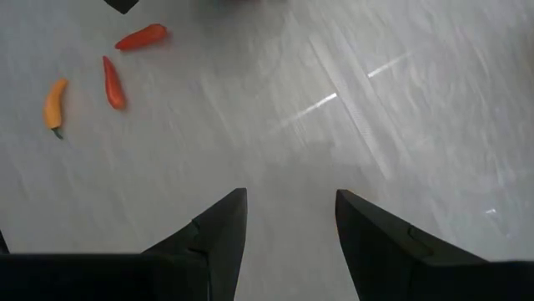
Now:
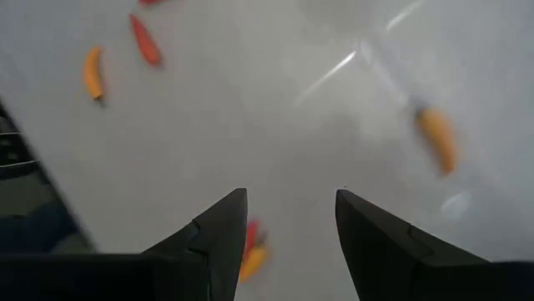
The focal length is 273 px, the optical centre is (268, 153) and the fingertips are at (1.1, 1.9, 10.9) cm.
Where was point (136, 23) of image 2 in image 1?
[108, 67]
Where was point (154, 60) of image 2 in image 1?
[119, 104]
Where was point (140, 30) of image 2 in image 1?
[111, 74]
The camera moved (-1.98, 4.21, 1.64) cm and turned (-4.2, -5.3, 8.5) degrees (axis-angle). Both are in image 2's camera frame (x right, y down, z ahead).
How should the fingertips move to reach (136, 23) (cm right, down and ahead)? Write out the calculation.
Match in image 1: (108, 67)
Lens distortion: small
Corrected for the turn = (108, 67) rotated by (4.2, 5.3, -8.5) degrees = (125, 72)
Disparity in y = 72 - 23 = 49 px
Pixels from centre = 72 - 153 = -81 px
Depth = (focal length * move down - pixels from centre * move ahead) / disparity = (273 * 4.21 - (-81) * 1.64) / 49 = (1149.33 - (-132.84)) / 49 = 1282.17 / 49 = 26.2 cm
Right of the camera ≈ -12.8 cm
Down from the camera ≈ -12.5 cm
From the fingertips = (right, down, depth) - fingertips = (-12.8, -12.5, 26.2) - (1.1, 1.9, 10.9) = (-13.9, -14.4, 15.3) cm
Between the fingers? no
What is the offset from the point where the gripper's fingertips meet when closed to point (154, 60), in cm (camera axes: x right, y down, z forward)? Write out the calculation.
Match in image 1: (119, 104)
Lens distortion: small
Corrected for the turn = (119, 104) rotated by (4.2, 5.3, -8.5) degrees = (142, 106)
Disparity in y = 106 - 60 = 46 px
Pixels from centre = 106 - 153 = -47 px
Depth = (focal length * move down - pixels from centre * move ahead) / disparity = (273 * 4.21 - (-47) * 1.64) / 46 = (1149.33 - (-77.08)) / 46 = 1226.41 / 46 = 26.7 cm
Right of the camera = (x - centre x) * depth / focal length = (154 - 268) * 26.7 / 273 = -11.1 cm
Down from the camera = (y - centre y) * depth / focal length = (60 - 153) * 26.7 / 273 = -9.1 cm
From the fingertips = (right, down, depth) - fingertips = (-11.1, -9.1, 26.7) - (1.1, 1.9, 10.9) = (-12.2, -11.0, 15.8) cm
Between the fingers? no
